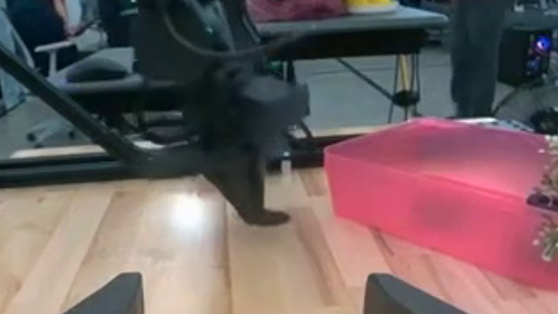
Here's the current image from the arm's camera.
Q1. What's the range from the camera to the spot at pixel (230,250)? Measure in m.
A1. about 0.538 metres

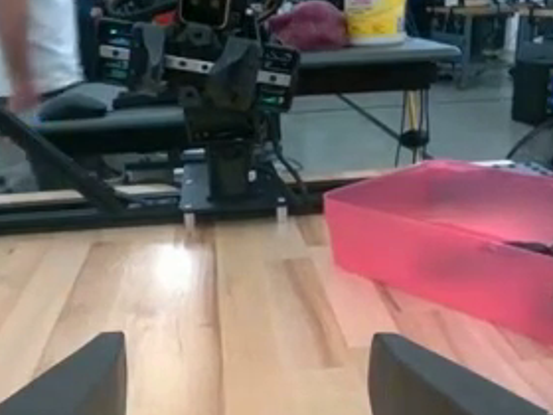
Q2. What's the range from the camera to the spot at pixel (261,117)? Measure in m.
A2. about 0.725 metres

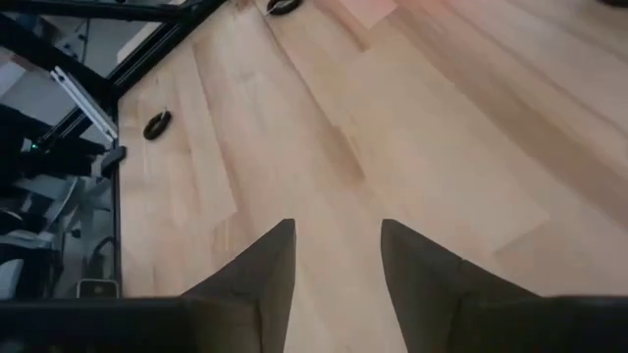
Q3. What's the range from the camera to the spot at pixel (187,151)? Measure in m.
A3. about 0.443 metres

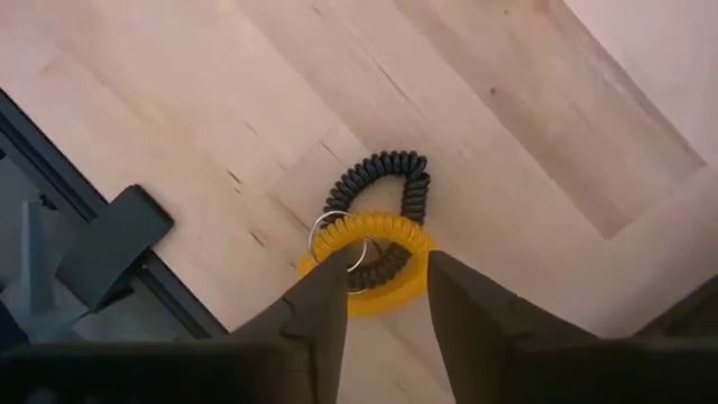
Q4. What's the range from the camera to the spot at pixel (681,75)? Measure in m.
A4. about 0.134 metres

